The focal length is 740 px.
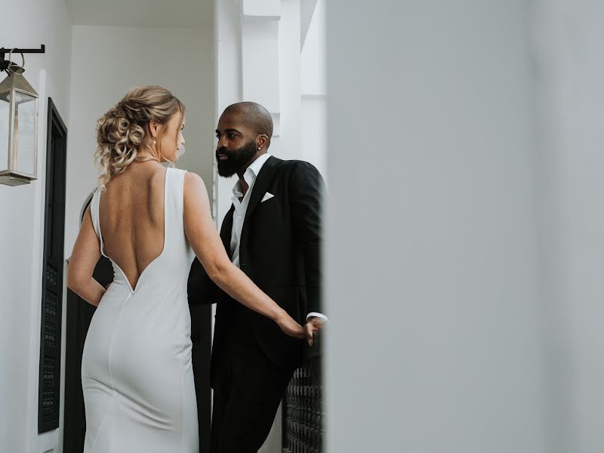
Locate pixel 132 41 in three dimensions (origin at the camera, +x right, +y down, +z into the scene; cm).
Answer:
(-154, -168, 673)

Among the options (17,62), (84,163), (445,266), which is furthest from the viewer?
(84,163)

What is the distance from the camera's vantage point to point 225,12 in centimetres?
498

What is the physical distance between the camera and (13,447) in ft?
14.1

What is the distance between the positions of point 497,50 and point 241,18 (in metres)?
4.57

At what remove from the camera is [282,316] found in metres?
2.14

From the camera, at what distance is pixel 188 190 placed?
90.2 inches

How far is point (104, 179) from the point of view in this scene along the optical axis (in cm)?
240

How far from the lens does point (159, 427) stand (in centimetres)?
221

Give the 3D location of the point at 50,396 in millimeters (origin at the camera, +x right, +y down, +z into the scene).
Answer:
(-1911, 1296, 5656)

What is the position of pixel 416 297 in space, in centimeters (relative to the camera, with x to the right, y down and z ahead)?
(6, 4, 42)

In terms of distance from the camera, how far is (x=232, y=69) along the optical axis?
484cm

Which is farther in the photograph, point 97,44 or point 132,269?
point 97,44

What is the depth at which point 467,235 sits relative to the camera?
425 mm

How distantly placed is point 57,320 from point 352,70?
19.1ft

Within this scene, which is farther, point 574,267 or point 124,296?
point 124,296

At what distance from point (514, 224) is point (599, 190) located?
0.18 feet

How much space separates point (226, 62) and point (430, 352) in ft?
15.1

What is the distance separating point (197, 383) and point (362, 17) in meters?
6.14

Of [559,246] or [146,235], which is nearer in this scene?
[559,246]

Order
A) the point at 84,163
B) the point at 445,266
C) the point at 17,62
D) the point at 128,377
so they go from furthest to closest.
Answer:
1. the point at 84,163
2. the point at 17,62
3. the point at 128,377
4. the point at 445,266

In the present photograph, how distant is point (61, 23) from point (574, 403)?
6281mm

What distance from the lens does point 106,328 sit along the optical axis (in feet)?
7.27
